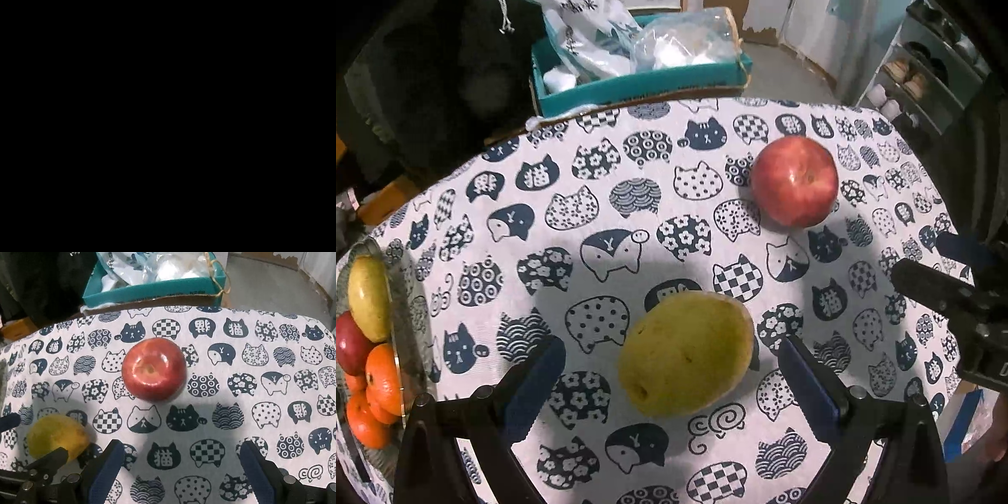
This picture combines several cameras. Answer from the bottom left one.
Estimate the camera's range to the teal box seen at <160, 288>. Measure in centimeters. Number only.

35

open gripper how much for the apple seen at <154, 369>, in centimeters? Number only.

7

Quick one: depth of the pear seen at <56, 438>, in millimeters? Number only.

148

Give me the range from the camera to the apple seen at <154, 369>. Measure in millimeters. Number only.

177

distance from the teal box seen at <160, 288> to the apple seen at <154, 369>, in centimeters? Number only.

28

